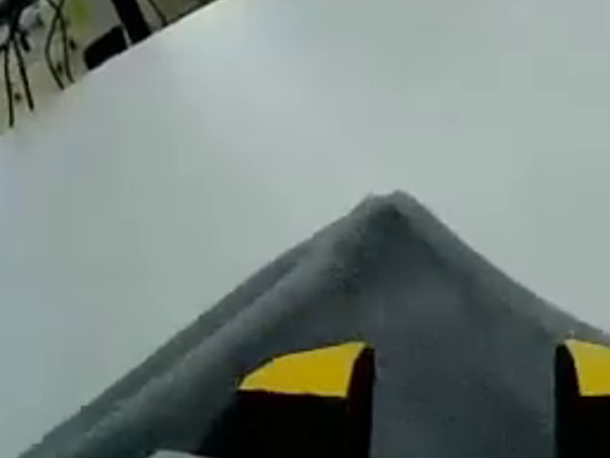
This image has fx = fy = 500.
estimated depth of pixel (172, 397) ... 20cm
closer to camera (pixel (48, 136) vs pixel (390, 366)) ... pixel (390, 366)
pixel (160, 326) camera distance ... 24cm
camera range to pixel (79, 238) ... 31cm
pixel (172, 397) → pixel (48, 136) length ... 32cm
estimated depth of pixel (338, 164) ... 27cm
